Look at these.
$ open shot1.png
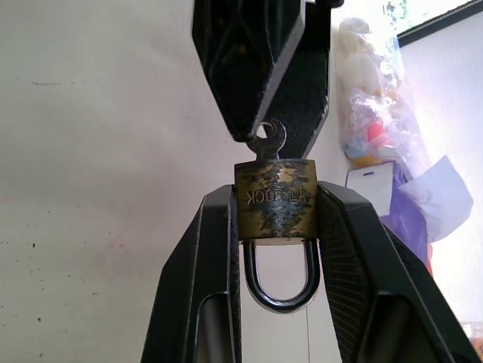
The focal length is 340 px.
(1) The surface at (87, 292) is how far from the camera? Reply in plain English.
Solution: From where the picture was taken, the surface at (87, 292) is about 14.4 centimetres away.
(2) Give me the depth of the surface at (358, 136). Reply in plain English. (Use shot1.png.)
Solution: The surface at (358, 136) has a depth from the camera of 42.0 centimetres.
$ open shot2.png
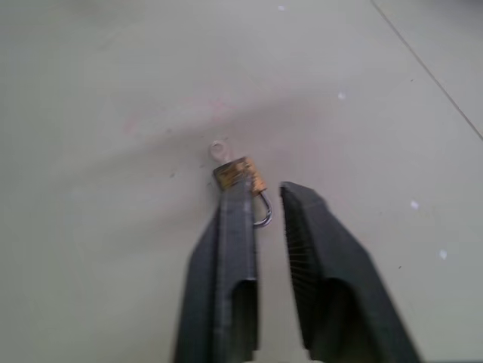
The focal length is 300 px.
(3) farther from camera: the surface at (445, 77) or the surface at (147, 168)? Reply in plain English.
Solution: Comparing how far the surface at (445, 77) and the surface at (147, 168) are from the camera, the farther is the surface at (445, 77).
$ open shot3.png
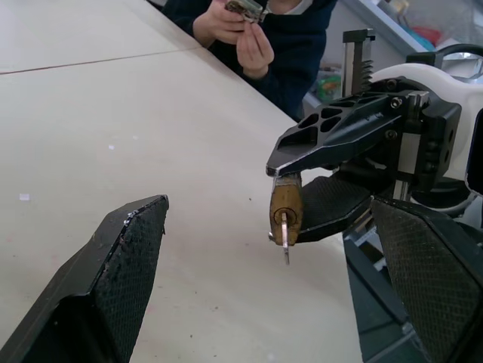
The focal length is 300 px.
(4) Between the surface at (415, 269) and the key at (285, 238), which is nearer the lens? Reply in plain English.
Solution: Of the key at (285, 238) and the surface at (415, 269), the shallower in depth is the surface at (415, 269).
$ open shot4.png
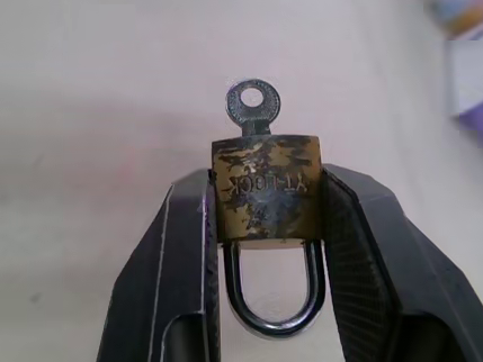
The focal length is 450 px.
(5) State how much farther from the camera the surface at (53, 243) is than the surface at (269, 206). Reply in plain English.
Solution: The surface at (53, 243) is farther from the camera than the surface at (269, 206) by 2.9 centimetres.
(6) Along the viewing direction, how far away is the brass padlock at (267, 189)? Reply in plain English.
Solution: The brass padlock at (267, 189) is at a depth of 9.2 centimetres.
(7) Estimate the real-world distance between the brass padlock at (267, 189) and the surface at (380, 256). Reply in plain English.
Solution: The Euclidean distance from the brass padlock at (267, 189) to the surface at (380, 256) measures 3.0 centimetres.
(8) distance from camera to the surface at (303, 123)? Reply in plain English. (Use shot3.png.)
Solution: Judging by eye, the surface at (303, 123) is 12.0 centimetres from the camera.
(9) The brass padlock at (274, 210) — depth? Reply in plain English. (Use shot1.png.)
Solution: Relative to the camera, the brass padlock at (274, 210) sits at a depth of 8.9 centimetres.
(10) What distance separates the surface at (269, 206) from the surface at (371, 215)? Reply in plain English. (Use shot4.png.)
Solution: The surface at (269, 206) and the surface at (371, 215) sit about 2.3 centimetres from each other.
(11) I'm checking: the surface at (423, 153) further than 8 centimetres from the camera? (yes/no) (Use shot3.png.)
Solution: yes
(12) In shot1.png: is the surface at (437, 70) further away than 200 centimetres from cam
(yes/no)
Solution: no
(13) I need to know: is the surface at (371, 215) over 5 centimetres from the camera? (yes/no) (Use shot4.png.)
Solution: yes
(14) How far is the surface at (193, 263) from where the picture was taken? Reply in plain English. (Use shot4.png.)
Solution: In camera coordinates, the surface at (193, 263) has a depth of 6.7 centimetres.
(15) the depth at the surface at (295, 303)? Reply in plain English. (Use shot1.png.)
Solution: Judging by eye, the surface at (295, 303) is 8.6 centimetres from the camera.
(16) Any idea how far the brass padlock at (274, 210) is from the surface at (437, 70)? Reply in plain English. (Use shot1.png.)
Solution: The distance from the brass padlock at (274, 210) to the surface at (437, 70) is 86.5 centimetres.
